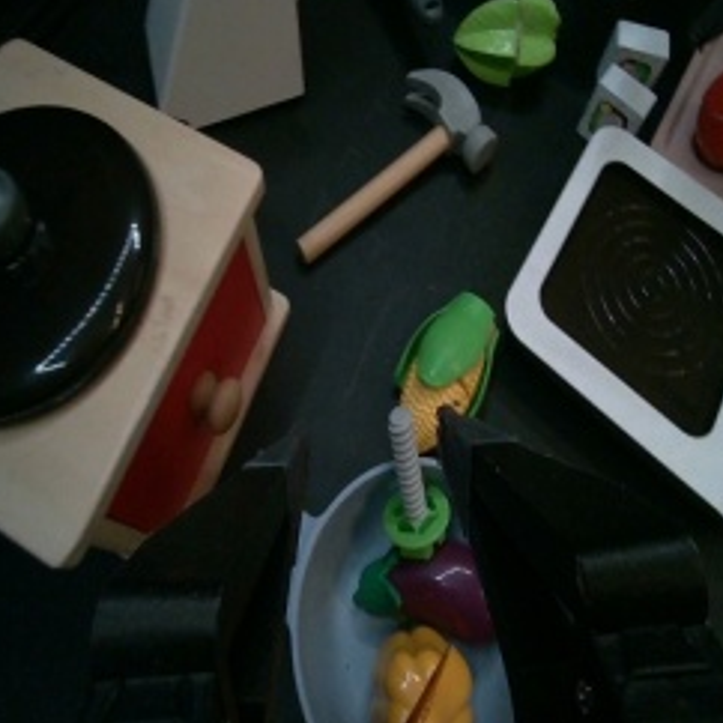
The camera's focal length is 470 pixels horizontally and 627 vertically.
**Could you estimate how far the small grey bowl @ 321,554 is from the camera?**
Around 243 mm

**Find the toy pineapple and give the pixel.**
This photo doesn't show any toy pineapple.

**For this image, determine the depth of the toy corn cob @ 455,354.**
Around 278 mm

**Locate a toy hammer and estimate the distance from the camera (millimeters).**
404,171, 347 mm

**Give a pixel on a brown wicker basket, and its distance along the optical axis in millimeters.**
I don't see any brown wicker basket in this image.

